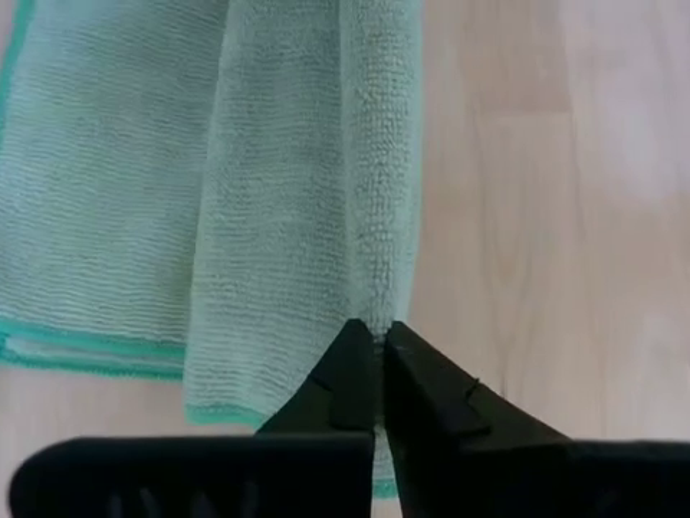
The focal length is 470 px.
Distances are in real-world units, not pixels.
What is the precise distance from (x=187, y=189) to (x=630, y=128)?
19.0 centimetres

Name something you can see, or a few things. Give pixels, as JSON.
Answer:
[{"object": "towel", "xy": [358, 294]}]

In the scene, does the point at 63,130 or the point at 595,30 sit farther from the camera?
the point at 595,30

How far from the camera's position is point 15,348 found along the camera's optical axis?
155mm

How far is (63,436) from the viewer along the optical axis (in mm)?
156

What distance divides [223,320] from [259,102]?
0.251ft

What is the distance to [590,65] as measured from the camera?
0.677 feet

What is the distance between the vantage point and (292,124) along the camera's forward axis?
0.519 feet

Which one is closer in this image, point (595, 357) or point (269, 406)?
point (269, 406)

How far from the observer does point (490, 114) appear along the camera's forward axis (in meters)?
0.196

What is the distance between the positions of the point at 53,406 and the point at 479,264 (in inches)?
6.57

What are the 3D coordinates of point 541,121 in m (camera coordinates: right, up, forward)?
(0.083, 0.058, 0.200)

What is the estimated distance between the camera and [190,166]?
170 mm

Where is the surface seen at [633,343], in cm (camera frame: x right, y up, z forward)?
(12.3, -3.6, 20.3)

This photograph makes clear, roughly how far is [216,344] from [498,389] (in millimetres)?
113

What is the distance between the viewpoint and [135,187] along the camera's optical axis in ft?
0.545

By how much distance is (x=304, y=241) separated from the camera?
0.490 ft

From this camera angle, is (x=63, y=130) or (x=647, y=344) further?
(x=647, y=344)
